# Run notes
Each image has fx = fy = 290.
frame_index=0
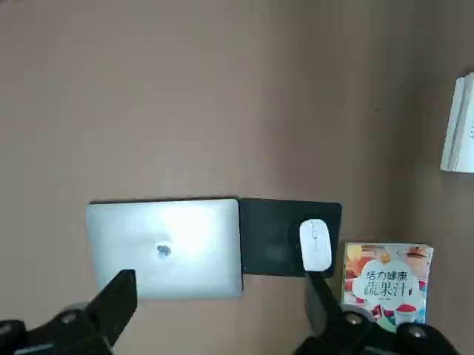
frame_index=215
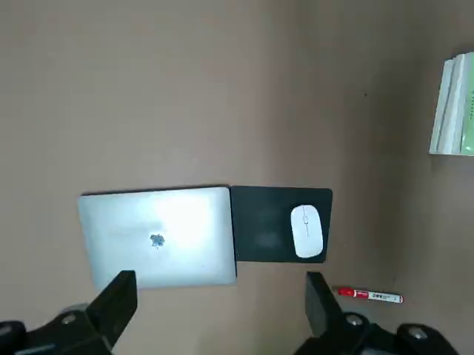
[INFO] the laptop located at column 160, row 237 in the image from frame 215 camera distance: 58.5 cm
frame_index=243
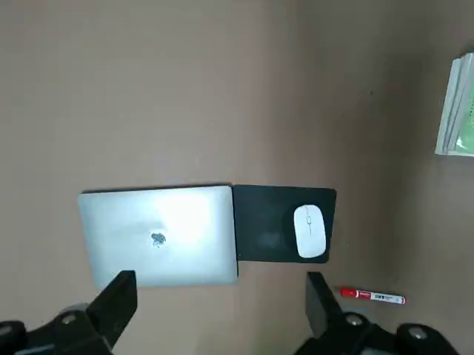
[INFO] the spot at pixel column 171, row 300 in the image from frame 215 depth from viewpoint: 62.9 cm
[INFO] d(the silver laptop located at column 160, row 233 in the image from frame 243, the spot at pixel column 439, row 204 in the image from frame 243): 56.8 cm
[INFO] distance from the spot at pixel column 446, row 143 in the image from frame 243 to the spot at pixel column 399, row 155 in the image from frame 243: 8.0 cm
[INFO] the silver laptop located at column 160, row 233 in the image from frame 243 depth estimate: 57.7 cm
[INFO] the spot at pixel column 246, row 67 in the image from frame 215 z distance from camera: 53.0 cm
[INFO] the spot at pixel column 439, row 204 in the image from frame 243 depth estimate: 57.8 cm
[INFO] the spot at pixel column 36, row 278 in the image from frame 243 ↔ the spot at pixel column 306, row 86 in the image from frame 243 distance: 68.5 cm
